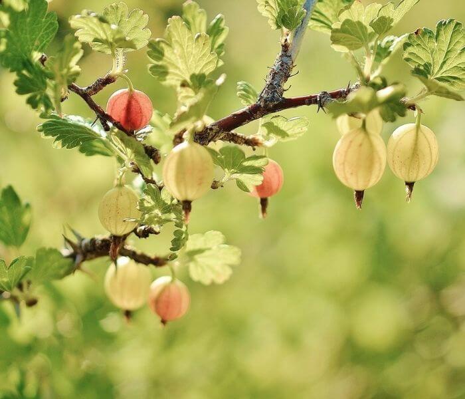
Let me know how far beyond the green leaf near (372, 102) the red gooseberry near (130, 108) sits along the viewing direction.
roughly 49 mm
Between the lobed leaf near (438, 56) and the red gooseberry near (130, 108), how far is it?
roughly 92 mm
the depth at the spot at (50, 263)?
roughly 285 mm
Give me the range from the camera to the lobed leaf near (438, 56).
roughly 235 mm
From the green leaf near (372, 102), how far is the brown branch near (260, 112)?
roughly 43 mm
